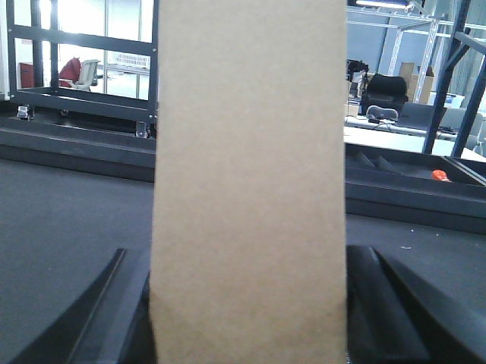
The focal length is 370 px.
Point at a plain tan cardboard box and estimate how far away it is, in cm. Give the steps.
Position in the image: (249, 174)
Edges: (155, 181), (344, 181)
Span in the image = 344 − 155 = 189 px
Physical span ≈ 4.9 cm
Distance from the camera = focal length × physical span / span in the image = 370 × 4.9 / 189 = 9.6 cm
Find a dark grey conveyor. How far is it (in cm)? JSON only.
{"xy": [68, 219], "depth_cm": 71.7}
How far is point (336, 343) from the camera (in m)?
0.09
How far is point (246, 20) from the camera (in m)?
0.10
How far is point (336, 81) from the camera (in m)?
0.10
